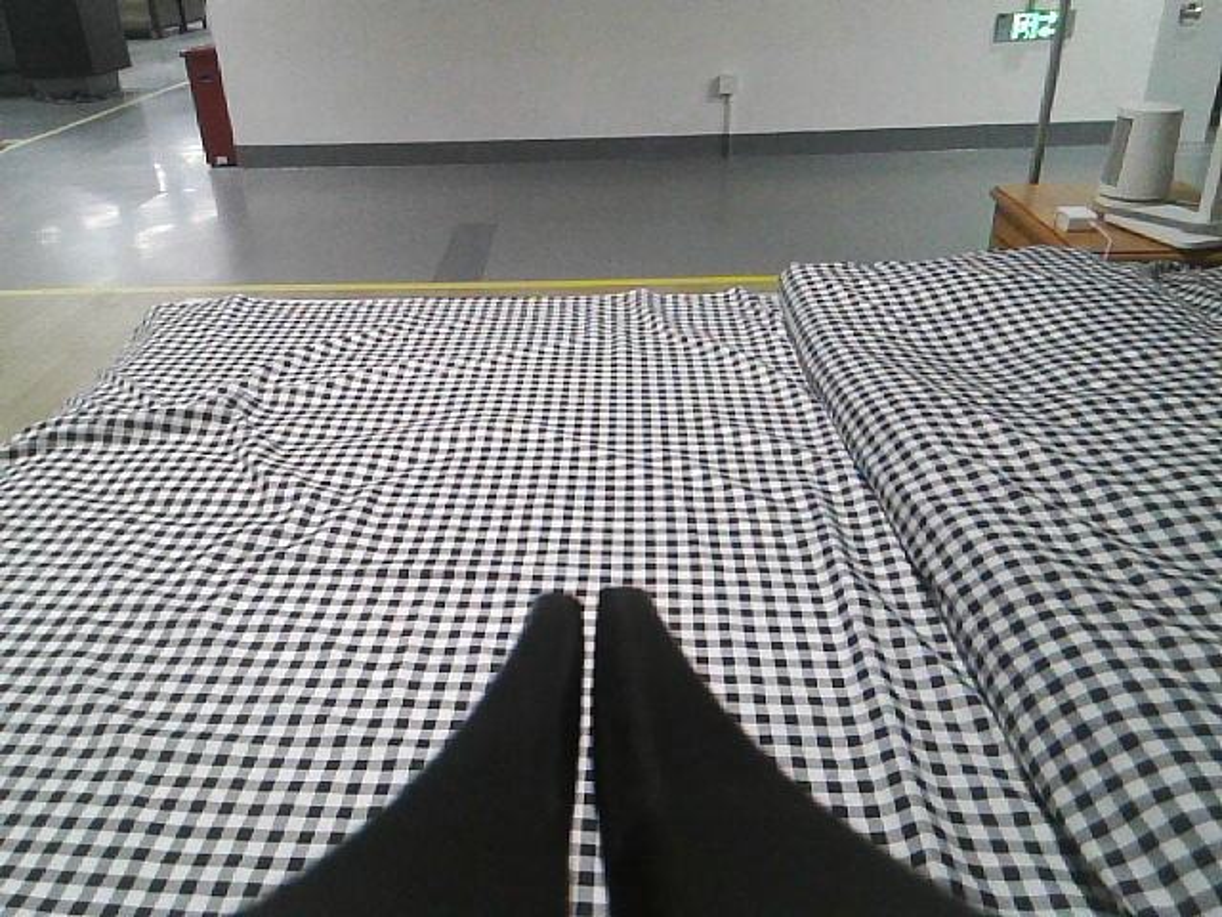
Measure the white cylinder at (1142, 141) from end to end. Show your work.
Physical size: about 18.1 cm
Opposite edges: (1133, 200), (1149, 102)
Size in the image = sqrt((1149 - 1133)^2 + (200 - 102)^2) = 99 px
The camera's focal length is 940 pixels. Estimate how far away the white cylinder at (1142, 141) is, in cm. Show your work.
Depth = focal length * physical size / size in the image = 940 * 18.1 / 99 = 171.9 cm
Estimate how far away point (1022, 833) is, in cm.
60.9
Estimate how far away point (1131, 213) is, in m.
1.784
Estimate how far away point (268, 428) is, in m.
1.154
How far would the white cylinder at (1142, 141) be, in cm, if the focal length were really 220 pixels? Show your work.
Depth = focal length * physical size / size in the image = 220 * 18.1 / 99 = 40.2 cm
